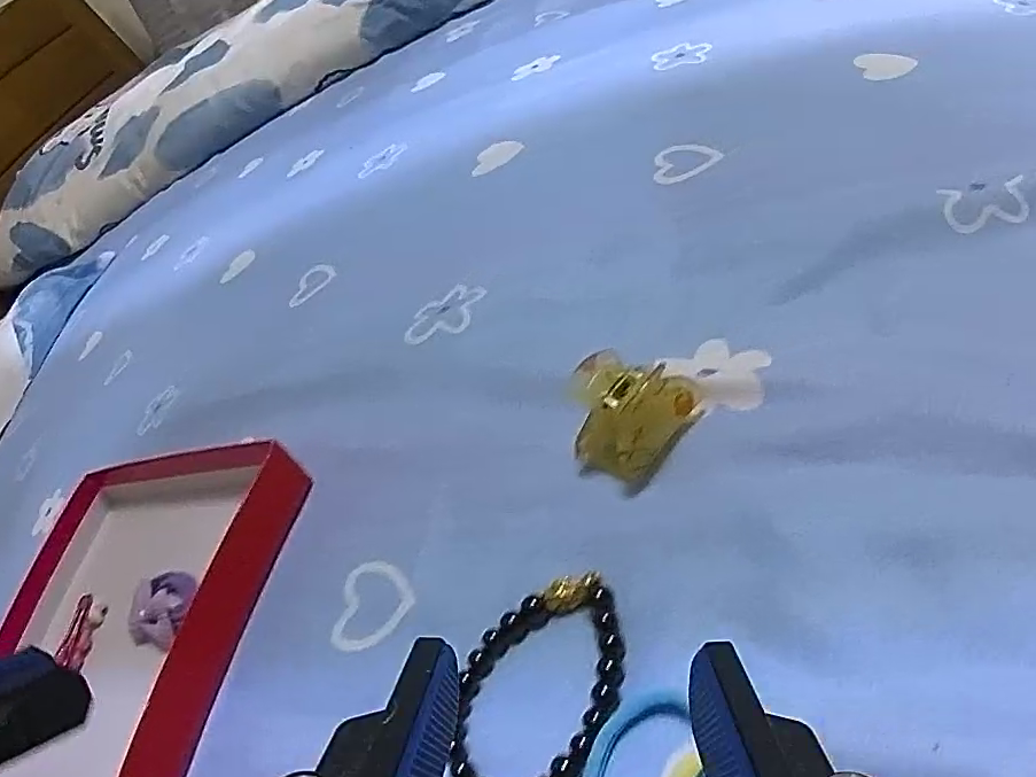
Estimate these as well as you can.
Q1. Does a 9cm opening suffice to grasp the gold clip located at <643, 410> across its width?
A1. yes

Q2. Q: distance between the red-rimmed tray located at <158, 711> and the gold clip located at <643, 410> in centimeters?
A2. around 20.8cm

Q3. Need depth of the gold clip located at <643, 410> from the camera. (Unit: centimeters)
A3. around 22.6cm

